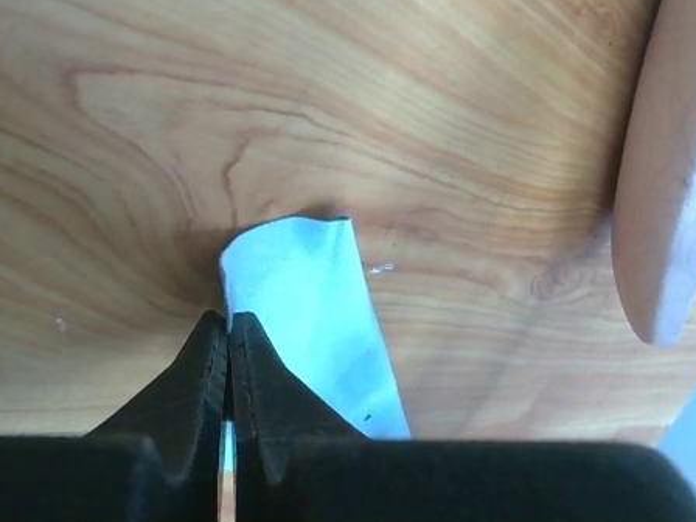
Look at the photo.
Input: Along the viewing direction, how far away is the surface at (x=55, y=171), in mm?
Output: 109 millimetres
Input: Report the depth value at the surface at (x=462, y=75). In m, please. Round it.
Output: 0.18 metres
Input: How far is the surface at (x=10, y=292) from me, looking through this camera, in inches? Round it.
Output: 5 inches
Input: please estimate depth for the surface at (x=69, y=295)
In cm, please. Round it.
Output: 12 centimetres
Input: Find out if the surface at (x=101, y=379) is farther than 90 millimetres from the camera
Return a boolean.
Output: True
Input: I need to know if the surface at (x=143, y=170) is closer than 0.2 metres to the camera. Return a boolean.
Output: True
